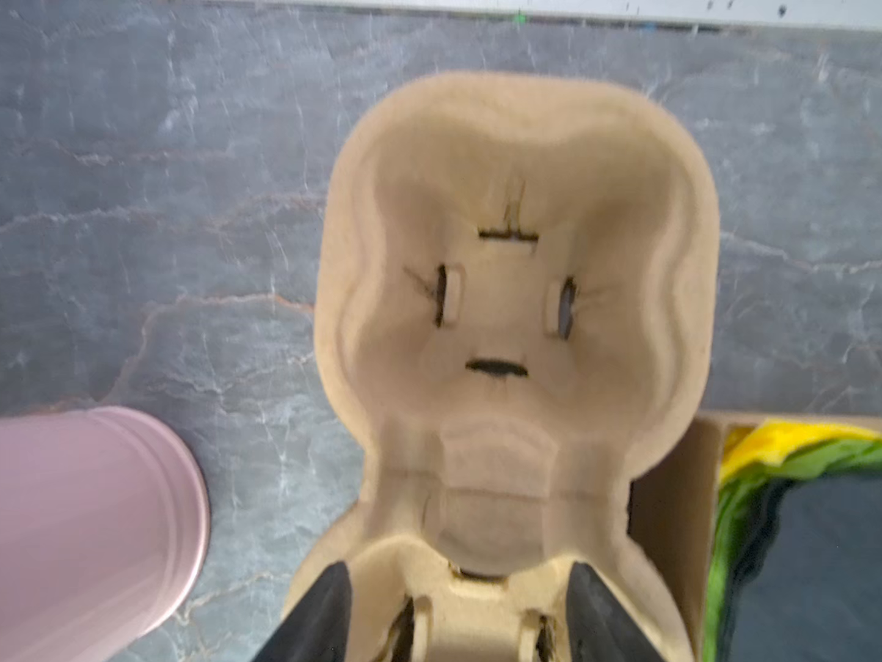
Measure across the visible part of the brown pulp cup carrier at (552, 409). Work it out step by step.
Actual size ≈ 9.8 cm
Edges: (329, 398), (693, 417)
Size in the image = √((693 - 329)² + (417 - 398)²) = 364 px
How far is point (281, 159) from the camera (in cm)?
18.1
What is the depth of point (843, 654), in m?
0.104
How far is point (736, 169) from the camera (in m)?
0.163
